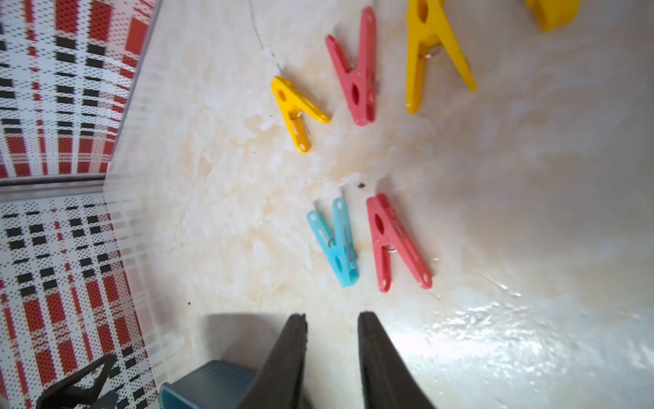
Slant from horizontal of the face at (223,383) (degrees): 80°
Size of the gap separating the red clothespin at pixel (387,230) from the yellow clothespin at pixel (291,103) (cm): 5.7cm
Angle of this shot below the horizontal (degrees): 51°
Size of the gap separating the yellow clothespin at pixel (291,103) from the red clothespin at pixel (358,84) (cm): 2.2cm
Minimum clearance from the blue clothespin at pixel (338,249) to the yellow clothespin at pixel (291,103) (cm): 4.0cm
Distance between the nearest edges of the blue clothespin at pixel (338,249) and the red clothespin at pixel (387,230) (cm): 1.9cm
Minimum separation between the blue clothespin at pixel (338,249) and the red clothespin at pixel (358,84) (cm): 4.7cm
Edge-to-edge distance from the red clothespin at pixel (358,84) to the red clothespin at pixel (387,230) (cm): 3.9cm
